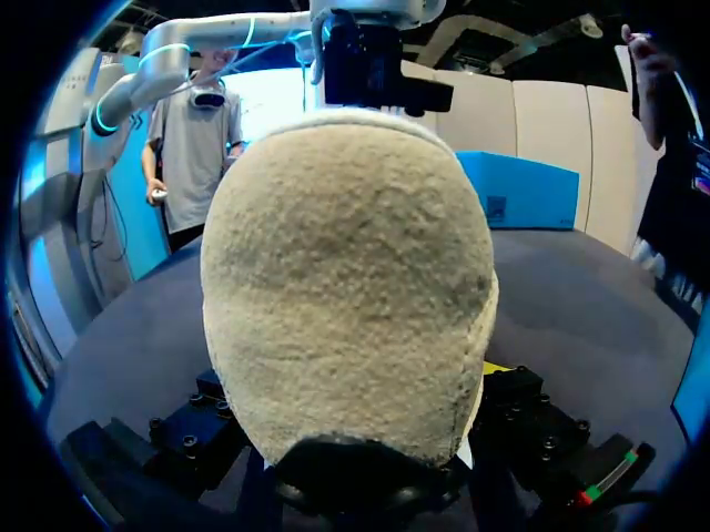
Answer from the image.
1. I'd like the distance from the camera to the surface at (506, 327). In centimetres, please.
About 15.5 cm.
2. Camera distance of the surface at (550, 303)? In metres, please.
It's roughly 0.174 m from the lens.
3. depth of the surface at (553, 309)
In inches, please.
6.5 in, roughly.
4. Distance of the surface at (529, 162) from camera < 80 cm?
Yep.
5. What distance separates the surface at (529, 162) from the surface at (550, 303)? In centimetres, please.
Somewhere around 31.3 cm.
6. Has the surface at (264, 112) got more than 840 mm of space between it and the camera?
Yep.
